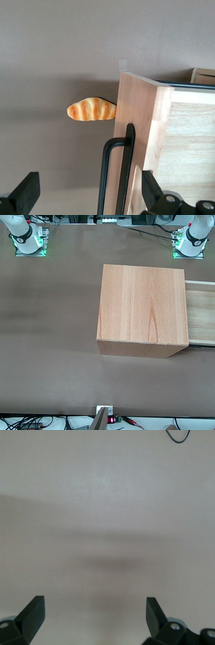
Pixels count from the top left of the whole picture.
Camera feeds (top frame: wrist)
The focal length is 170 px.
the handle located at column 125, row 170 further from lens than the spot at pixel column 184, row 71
nope

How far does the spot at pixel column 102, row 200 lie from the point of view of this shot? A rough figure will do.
24 cm

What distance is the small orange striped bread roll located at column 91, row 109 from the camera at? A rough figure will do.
44 cm

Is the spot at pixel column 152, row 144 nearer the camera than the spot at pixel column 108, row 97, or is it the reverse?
the spot at pixel column 152, row 144

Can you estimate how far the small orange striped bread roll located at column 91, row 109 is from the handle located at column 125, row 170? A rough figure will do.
24 cm

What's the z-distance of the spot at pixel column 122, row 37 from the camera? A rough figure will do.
44 cm

